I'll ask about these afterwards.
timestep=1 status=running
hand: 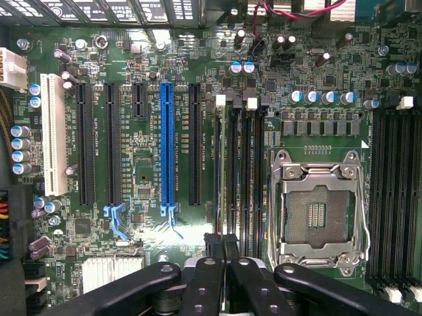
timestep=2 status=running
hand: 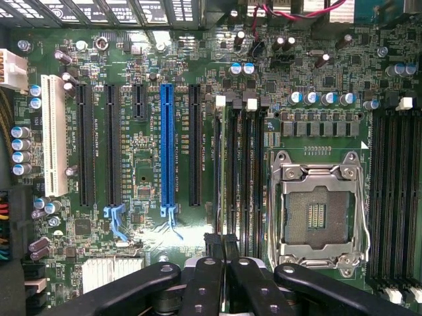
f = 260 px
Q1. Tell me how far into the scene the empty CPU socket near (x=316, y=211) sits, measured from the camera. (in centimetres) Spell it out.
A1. twenty centimetres

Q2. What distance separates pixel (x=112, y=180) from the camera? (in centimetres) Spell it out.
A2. twenty centimetres

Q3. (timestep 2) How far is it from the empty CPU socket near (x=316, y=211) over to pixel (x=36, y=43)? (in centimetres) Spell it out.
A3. twenty-five centimetres

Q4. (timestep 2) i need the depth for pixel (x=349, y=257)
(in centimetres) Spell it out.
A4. twenty-one centimetres

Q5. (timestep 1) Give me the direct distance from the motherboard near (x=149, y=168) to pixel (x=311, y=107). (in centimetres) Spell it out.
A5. thirteen centimetres

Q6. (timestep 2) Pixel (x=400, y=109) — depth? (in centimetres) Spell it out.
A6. nineteen centimetres

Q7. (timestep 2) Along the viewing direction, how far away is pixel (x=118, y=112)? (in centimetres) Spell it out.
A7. twenty centimetres

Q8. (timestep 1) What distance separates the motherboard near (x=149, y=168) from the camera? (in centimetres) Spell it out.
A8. twenty centimetres

